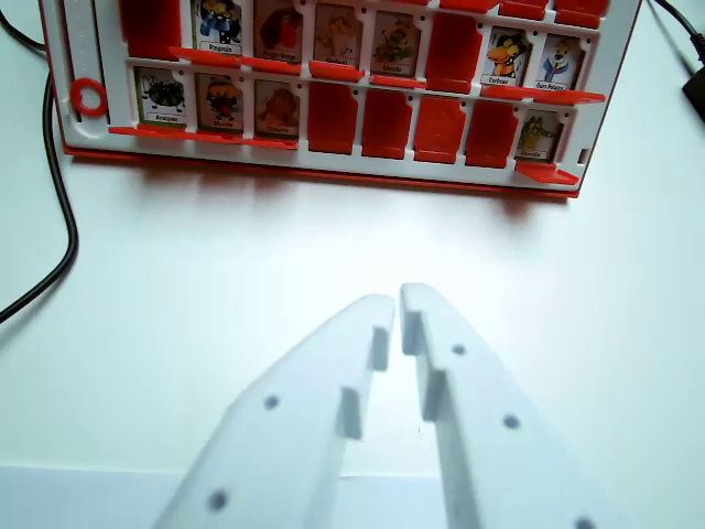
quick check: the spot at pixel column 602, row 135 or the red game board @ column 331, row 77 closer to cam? the red game board @ column 331, row 77
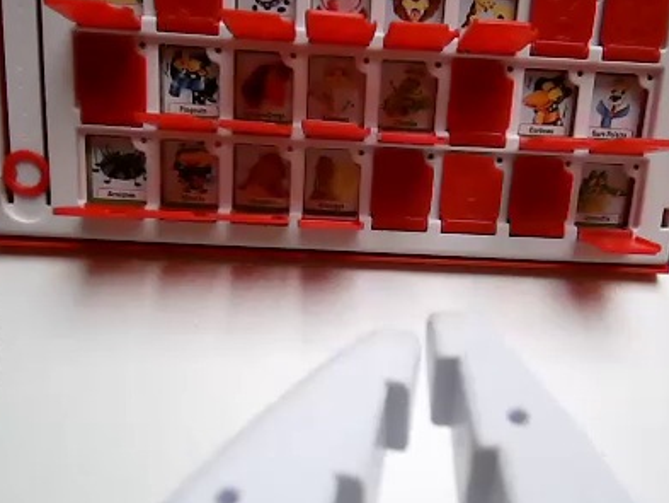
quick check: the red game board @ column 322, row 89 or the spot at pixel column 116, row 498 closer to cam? the spot at pixel column 116, row 498
